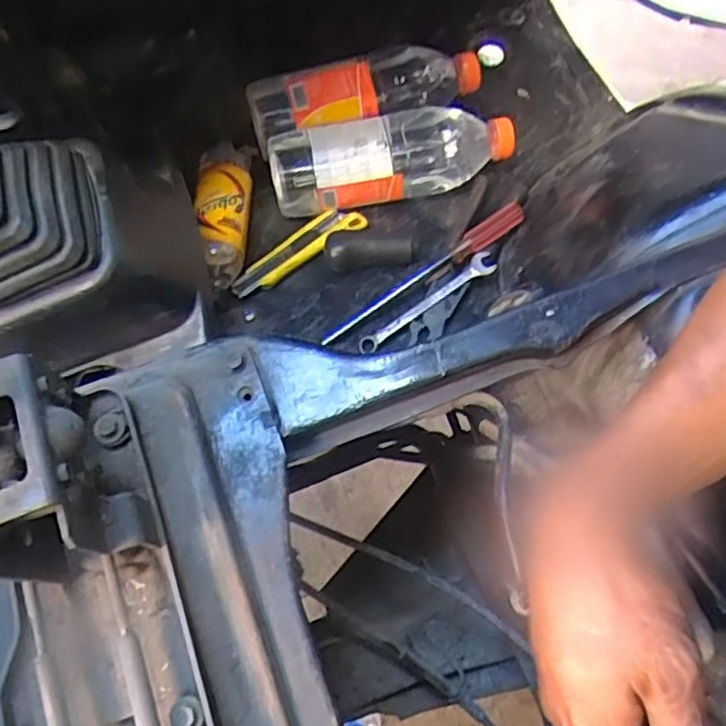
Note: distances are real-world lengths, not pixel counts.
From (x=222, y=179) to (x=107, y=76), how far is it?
136 mm

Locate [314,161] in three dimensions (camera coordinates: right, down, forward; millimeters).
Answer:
(-50, -206, 706)

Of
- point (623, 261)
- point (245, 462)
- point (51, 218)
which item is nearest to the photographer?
point (245, 462)

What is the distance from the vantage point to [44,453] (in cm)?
31.6

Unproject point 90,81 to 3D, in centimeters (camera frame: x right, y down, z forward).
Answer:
(-24.3, -25.2, 61.7)

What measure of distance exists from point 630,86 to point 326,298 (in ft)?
4.032

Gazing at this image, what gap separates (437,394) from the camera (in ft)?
1.452

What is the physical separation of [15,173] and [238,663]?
0.339 metres

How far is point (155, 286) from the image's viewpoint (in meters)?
0.528

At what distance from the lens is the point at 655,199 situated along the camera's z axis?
52.3 cm

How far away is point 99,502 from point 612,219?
1.416 ft

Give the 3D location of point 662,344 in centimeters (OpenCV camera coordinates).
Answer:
(19.6, -1.2, 45.2)

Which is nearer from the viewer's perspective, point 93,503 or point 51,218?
point 93,503

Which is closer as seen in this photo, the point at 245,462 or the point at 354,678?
the point at 245,462

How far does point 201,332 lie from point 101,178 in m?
0.142

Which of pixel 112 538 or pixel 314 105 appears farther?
pixel 314 105

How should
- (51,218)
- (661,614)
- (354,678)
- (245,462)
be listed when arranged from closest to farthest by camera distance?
(661,614) → (245,462) → (51,218) → (354,678)

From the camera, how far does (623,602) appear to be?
0.996ft

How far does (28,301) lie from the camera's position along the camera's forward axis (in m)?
0.493

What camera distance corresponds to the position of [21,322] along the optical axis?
50.5cm

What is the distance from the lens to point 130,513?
0.356 metres

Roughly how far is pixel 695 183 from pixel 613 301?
0.144 meters

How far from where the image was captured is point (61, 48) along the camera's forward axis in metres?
0.590
